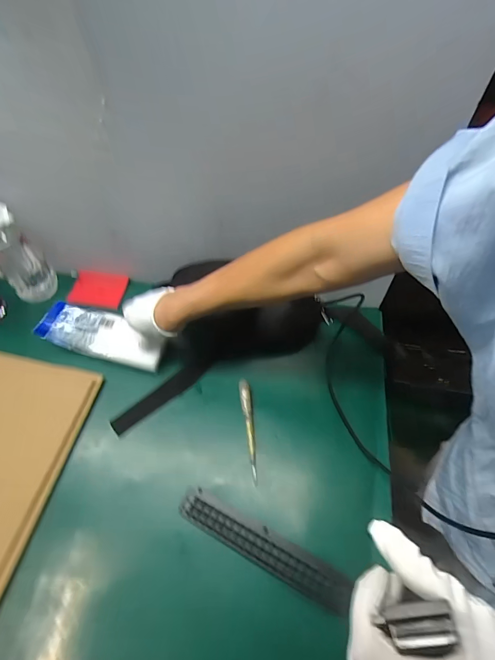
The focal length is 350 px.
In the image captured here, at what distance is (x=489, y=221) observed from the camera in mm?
219

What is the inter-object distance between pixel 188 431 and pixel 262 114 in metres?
0.480

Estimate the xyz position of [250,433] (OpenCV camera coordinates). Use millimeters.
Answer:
(5, 155, 529)

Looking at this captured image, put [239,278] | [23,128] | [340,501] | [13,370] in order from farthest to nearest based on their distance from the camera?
[13,370] > [340,501] > [23,128] > [239,278]

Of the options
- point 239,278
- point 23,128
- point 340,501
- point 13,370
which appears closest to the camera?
point 239,278

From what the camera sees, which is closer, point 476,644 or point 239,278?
point 476,644

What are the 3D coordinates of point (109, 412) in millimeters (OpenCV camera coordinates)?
(-226, 135, 577)

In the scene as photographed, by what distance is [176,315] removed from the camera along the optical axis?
0.449 m

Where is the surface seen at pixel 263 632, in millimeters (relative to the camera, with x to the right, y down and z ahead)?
(20, 368, 430)

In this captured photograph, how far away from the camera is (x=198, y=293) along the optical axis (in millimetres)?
429

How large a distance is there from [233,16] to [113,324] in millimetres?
448

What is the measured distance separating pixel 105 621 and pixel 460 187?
61.0cm

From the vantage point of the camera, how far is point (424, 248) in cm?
25.6

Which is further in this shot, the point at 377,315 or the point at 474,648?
the point at 377,315

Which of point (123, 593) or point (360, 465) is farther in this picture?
point (360, 465)

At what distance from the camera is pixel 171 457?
0.558 metres

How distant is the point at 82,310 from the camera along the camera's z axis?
2.058ft

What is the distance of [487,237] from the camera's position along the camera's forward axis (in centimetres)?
22.6

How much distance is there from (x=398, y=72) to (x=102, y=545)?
698 mm

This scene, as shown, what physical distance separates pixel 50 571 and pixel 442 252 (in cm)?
61.0

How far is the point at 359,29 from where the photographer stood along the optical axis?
1.112ft

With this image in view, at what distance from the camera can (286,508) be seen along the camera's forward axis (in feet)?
1.749

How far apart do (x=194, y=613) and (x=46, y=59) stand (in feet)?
2.219
